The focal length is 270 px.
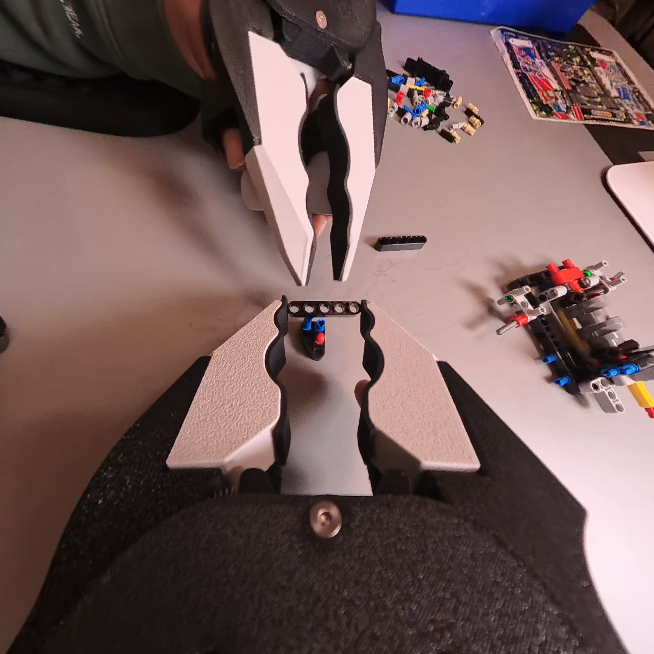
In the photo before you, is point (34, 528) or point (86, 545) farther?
point (34, 528)

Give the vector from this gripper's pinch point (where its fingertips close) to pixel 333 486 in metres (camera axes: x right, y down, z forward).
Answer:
(0.003, 0.101, -0.004)

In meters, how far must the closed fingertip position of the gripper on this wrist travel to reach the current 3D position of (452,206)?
0.162

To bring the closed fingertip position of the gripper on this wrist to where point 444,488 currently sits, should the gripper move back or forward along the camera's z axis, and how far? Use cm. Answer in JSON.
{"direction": "back", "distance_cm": 9.5}

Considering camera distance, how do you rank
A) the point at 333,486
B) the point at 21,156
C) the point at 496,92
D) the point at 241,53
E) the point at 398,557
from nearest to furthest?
the point at 398,557 → the point at 241,53 → the point at 333,486 → the point at 21,156 → the point at 496,92

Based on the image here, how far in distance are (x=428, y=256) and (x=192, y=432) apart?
20.0 cm

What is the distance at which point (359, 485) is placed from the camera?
0.150 metres

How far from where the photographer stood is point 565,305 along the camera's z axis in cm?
19.6

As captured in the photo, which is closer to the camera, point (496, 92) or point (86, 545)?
point (86, 545)

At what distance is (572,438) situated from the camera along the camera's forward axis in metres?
0.177

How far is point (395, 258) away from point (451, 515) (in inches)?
7.14

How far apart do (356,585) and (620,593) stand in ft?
0.713

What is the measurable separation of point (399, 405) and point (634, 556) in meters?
0.207

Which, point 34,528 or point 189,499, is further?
point 34,528

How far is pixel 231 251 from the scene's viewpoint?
18.9 cm

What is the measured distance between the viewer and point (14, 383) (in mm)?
143

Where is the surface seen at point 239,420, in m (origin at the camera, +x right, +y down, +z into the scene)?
(-0.023, 0.025, 0.072)

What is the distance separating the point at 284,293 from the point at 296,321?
22 mm

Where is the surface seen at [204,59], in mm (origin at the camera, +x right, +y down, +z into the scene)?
(-61, -133, 137)

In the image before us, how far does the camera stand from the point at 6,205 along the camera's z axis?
176mm

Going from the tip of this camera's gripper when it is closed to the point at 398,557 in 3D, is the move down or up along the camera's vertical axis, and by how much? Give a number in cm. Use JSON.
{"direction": "down", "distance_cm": 5.2}

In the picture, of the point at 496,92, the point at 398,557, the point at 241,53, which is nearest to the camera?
the point at 398,557

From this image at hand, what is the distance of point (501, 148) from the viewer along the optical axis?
0.896ft

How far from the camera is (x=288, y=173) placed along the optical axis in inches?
4.85

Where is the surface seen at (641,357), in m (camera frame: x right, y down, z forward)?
(0.186, 0.018, 0.162)

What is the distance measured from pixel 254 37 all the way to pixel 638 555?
0.326m

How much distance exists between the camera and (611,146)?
30.2cm
